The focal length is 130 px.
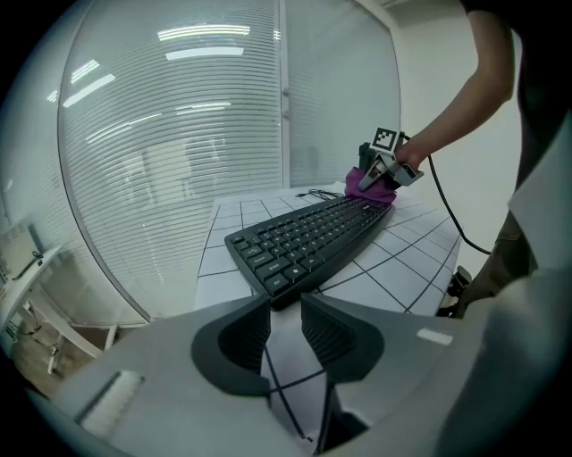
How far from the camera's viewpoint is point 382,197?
0.344 metres

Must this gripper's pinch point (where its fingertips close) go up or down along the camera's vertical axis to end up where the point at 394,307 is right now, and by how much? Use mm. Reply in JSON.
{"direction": "down", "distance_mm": 30}

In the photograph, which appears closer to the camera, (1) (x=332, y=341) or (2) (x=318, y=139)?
(1) (x=332, y=341)

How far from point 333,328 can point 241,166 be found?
607 mm

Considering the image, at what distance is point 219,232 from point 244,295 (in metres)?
0.168

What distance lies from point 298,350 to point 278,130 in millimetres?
683

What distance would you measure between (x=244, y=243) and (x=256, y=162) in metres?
0.481

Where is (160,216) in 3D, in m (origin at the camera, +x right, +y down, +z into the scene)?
(-0.555, -0.053, 0.467)

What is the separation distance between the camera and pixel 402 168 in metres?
0.254

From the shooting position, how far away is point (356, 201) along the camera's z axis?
13.85 inches

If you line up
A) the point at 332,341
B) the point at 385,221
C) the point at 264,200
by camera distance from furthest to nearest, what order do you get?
the point at 264,200 > the point at 385,221 > the point at 332,341

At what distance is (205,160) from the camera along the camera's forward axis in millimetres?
460

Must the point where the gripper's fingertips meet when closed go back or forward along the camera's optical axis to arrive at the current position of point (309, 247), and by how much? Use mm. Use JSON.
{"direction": "forward", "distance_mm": 65}

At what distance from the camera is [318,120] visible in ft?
1.837

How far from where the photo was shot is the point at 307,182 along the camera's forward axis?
697 millimetres

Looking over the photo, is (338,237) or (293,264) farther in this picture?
(338,237)

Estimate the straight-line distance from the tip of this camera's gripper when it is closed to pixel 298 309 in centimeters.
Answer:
2.7

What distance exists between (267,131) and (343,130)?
44.5 centimetres

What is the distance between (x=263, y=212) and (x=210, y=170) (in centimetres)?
34.8

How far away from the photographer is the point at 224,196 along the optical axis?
55.8 cm

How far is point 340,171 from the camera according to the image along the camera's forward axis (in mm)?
746

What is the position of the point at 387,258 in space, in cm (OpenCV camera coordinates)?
(15.4, 4.6, 17.5)

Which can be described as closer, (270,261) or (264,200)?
(270,261)

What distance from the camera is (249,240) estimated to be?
0.621 ft

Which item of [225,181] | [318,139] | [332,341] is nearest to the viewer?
[332,341]

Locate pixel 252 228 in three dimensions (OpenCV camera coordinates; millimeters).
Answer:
(-56, 1, 219)

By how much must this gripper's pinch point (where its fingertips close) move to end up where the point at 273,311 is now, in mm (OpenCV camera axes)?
(-20, 27, 7)
